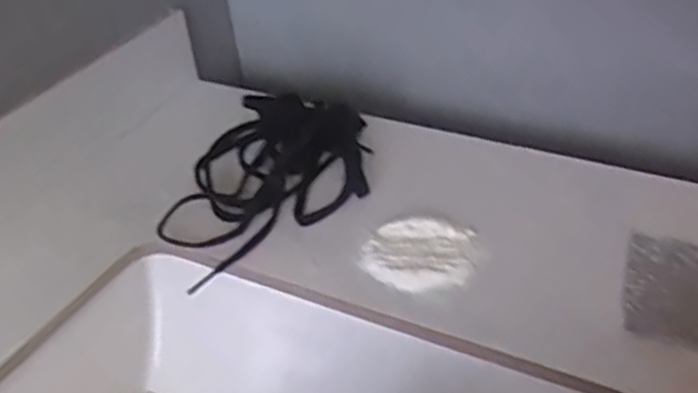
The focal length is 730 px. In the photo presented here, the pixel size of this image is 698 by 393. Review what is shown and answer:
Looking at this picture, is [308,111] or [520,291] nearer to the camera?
[520,291]

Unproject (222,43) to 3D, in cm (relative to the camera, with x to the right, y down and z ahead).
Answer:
(-11.0, -13.3, 63.0)

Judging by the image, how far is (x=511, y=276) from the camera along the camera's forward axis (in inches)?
15.56

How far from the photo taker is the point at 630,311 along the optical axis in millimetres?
368

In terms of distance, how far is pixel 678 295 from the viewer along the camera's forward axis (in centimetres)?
37.3

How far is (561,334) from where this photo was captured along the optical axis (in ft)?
1.181

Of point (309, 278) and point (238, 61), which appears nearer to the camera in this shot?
point (309, 278)

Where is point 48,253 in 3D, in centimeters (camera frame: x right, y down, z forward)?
(-17.5, 3.3, 42.4)

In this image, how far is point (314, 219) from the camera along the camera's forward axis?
437 mm

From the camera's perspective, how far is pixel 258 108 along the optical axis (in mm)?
525

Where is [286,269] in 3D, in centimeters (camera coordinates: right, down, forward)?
(-3.5, 4.1, 41.3)

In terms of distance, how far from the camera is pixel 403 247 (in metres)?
0.415

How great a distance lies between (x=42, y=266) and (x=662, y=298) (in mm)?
342

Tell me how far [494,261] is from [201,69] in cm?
31.6

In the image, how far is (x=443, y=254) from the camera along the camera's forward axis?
16.04 inches

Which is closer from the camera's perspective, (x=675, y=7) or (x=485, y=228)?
(x=485, y=228)

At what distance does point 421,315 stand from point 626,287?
10.9 cm

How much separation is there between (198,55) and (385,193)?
0.242m

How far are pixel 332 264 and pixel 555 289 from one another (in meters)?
0.123

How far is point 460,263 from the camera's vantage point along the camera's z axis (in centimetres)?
40.1

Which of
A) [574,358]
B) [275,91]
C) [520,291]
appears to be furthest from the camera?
[275,91]

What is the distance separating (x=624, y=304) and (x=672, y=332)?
0.028 m

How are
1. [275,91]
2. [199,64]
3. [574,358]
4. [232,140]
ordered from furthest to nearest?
[275,91]
[199,64]
[232,140]
[574,358]
